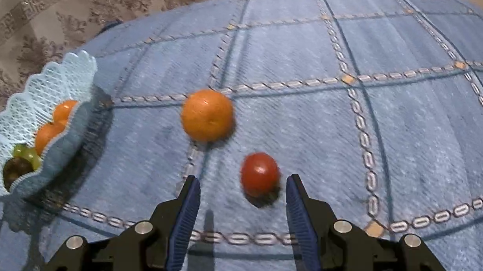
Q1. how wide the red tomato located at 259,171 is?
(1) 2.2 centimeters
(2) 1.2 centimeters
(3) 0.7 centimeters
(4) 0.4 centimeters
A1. 1

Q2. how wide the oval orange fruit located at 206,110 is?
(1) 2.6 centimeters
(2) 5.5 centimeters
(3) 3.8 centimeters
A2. 3

